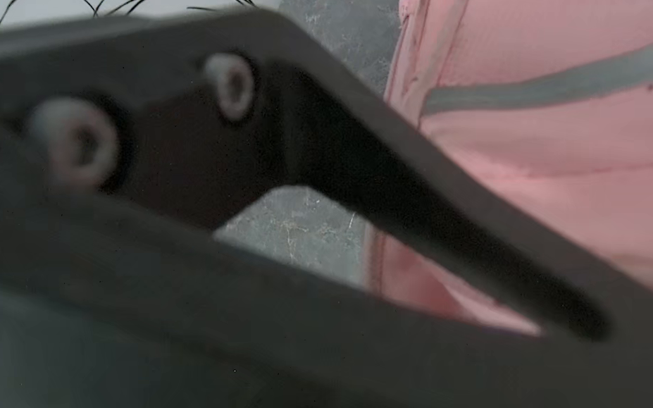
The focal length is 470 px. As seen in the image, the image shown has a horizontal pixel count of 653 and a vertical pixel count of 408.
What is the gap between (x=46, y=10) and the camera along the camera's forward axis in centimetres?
61.9

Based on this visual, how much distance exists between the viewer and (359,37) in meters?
0.496

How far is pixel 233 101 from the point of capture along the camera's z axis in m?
0.065

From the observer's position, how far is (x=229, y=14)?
0.070 meters

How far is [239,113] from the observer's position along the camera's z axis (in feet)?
0.218

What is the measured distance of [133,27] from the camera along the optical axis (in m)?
0.060
